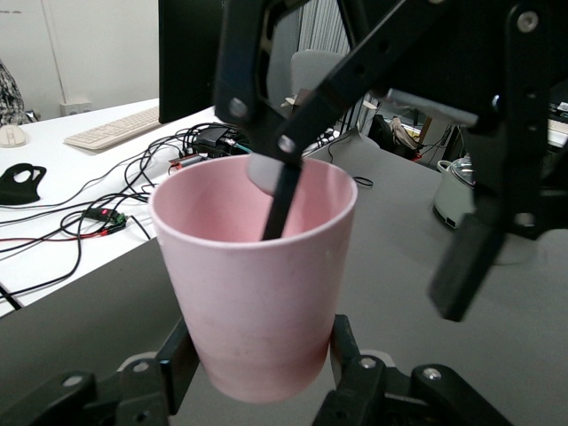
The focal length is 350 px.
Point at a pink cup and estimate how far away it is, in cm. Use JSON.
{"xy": [257, 299], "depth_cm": 9.7}
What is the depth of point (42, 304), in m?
0.561
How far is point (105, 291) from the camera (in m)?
0.603
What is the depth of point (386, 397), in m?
0.103
